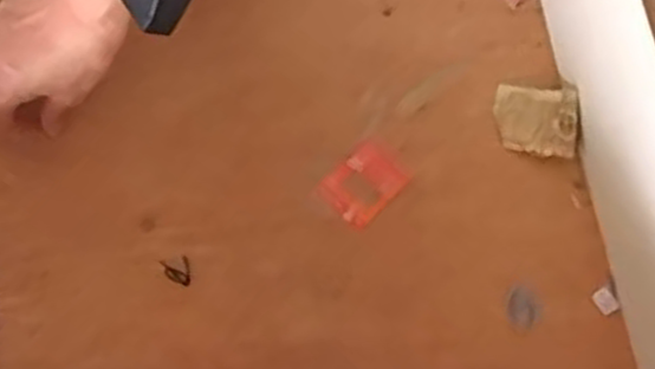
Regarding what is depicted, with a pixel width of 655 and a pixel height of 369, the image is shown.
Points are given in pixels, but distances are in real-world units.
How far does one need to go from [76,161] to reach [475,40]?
307 millimetres

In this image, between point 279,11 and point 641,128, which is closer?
point 641,128

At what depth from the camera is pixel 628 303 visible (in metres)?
0.573

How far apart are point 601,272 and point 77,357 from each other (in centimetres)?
34.4

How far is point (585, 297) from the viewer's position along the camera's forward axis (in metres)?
0.585

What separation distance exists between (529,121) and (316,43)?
0.160 metres

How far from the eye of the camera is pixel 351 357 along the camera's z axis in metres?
0.548

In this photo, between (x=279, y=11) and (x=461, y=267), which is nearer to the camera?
(x=461, y=267)

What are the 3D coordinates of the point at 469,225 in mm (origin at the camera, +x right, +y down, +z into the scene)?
(94, 28, 592)

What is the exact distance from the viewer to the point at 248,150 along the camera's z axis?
59.6 centimetres

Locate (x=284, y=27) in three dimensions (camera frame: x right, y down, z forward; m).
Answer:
(-0.033, -0.116, 0.637)

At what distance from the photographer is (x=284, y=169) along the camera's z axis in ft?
1.949

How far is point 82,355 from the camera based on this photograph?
520mm

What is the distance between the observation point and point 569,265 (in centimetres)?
59.2

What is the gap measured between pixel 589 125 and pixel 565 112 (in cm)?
1.9

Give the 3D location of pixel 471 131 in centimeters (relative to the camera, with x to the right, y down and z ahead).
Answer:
(9.9, -3.7, 62.1)

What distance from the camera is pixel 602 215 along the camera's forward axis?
0.597 meters

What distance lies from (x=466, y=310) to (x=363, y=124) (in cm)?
14.5

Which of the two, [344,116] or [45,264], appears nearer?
[45,264]

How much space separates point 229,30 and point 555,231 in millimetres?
269

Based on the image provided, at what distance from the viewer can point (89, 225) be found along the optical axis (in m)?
0.559
